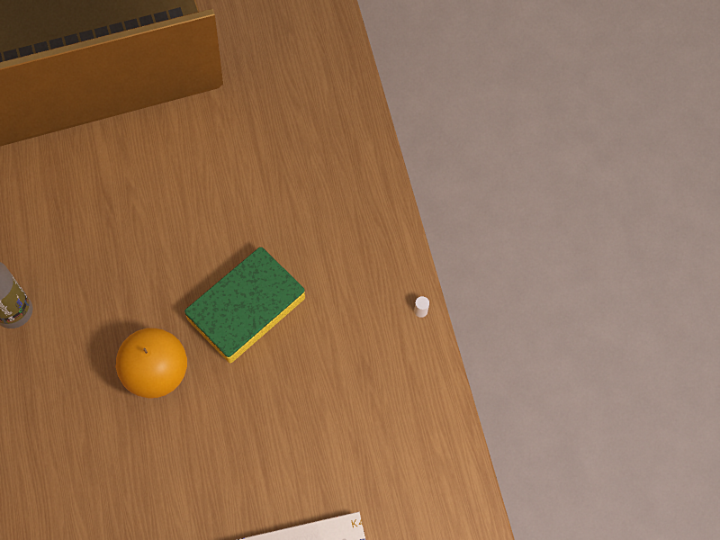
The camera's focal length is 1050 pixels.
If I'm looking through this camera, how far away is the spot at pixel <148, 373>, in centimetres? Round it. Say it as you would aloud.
one hundred nine centimetres
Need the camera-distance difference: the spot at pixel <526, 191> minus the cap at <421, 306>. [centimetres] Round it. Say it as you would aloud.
eighty-eight centimetres
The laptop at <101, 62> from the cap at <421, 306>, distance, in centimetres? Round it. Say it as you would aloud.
forty-four centimetres
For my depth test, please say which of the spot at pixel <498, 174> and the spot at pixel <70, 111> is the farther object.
the spot at pixel <498, 174>
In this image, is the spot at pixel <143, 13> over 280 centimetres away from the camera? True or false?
false
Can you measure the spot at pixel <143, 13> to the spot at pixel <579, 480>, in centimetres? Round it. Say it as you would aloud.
one hundred six centimetres
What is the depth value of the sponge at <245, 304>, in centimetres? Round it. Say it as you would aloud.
one hundred sixteen centimetres
